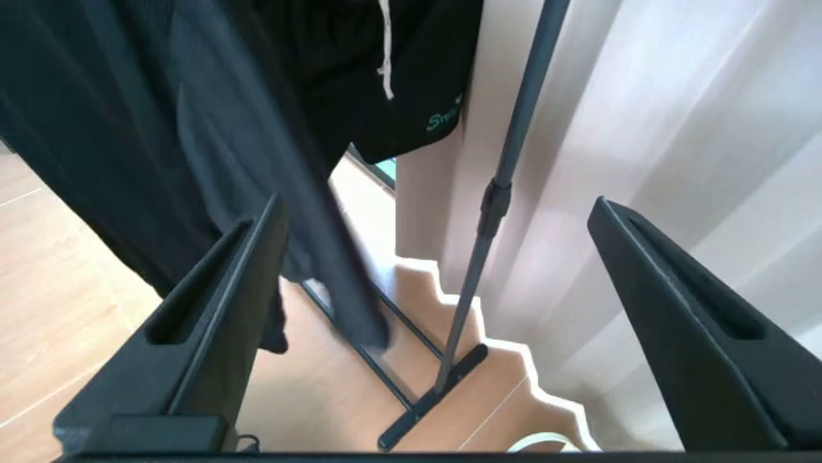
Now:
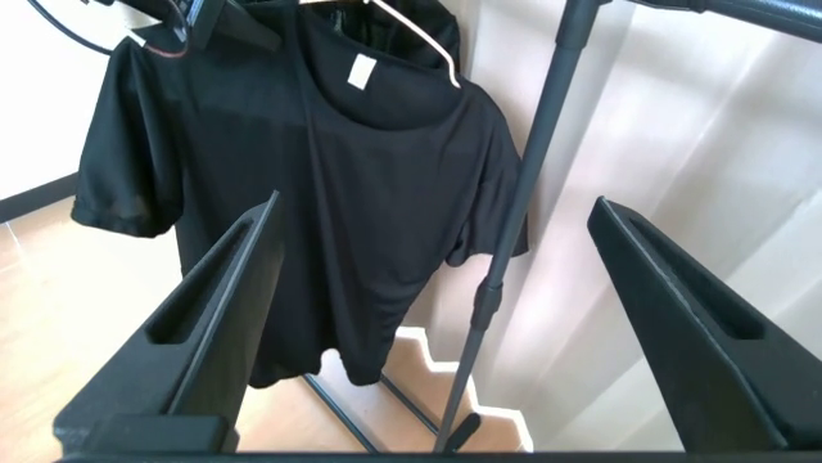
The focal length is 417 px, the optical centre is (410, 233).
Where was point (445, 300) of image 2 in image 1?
[456, 230]
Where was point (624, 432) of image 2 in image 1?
[631, 363]
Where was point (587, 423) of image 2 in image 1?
[594, 354]
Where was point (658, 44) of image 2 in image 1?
out of view
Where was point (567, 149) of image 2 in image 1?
[590, 52]
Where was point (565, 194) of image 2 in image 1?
[585, 106]
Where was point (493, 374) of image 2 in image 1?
[503, 306]
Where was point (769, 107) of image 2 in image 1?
out of view
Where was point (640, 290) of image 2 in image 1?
on the gripper
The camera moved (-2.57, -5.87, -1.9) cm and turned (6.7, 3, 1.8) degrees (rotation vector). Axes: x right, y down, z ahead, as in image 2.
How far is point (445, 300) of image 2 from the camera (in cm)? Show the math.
Same point in image 1: (456, 230)
Lens distortion: small
Corrected for the turn = (456, 230) rotated by (-6.7, -3, -1.8) degrees = (435, 278)
Disparity in y = 278 − 300 = -22 px
Pixels from centre = 278 − 233 = 45 px
Depth = (focal length × move down − pixels from centre × move ahead) ÷ disparity = (417 × (-5.87) − 45 × (-1.9)) ÷ (-22) = (-2447.79 − (-85.5)) ÷ (-22) = -2362.29 ÷ (-22) = 107.4 cm
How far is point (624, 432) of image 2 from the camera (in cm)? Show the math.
Same point in image 1: (631, 363)
Lens distortion: small
Corrected for the turn = (631, 363) rotated by (-6.7, -3, -1.8) degrees = (617, 407)
Disparity in y = 407 − 432 = -25 px
Pixels from centre = 407 − 233 = 174 px
Depth = (focal length × move down − pixels from centre × move ahead) ÷ disparity = (417 × (-5.87) − 174 × (-1.9)) ÷ (-25) = (-2447.79 − (-330.6)) ÷ (-25) = -2117.19 ÷ (-25) = 84.7 cm
